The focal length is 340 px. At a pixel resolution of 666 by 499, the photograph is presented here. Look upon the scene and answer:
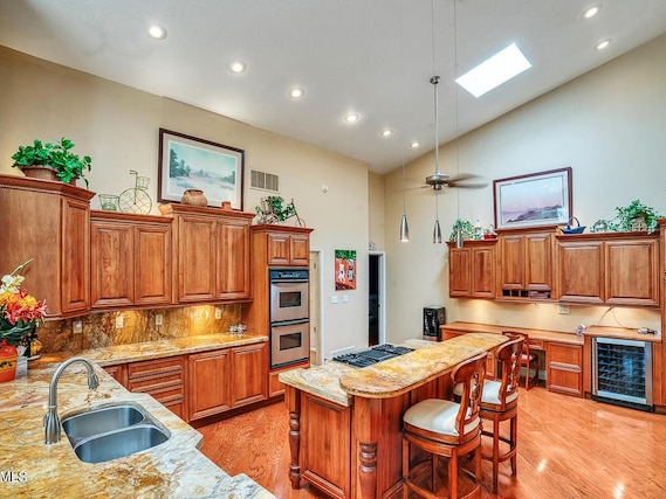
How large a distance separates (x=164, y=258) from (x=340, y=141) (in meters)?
3.47

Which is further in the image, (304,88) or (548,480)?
(304,88)

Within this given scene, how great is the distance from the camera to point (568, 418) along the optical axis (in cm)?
407

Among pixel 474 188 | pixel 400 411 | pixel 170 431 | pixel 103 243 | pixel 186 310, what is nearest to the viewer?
pixel 170 431

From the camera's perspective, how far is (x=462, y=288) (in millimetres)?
5903

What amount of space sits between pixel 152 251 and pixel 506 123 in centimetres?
578

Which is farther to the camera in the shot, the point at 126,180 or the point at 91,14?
the point at 126,180

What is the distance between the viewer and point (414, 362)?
2.56m

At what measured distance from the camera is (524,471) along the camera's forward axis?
2993mm

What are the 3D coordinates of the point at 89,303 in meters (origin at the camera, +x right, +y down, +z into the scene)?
(-2.29, 0.51, 3.14)

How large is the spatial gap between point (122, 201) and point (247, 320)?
81.2 inches

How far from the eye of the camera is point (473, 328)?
566 cm

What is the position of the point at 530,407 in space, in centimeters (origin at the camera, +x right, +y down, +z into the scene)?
(247, 198, 443)

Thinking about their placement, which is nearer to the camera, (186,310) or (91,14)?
(91,14)

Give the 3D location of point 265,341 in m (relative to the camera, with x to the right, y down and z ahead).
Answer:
(-0.84, 1.14, 4.21)

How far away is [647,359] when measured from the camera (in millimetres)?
4276

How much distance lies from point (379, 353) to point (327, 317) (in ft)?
9.70

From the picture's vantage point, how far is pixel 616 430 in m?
3.79

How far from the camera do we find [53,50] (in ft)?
10.1

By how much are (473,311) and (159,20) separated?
19.7 feet

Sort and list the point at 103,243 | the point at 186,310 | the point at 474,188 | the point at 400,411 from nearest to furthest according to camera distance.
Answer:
the point at 400,411 → the point at 103,243 → the point at 186,310 → the point at 474,188

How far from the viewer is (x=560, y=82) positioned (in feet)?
17.5

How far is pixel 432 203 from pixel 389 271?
5.52 ft
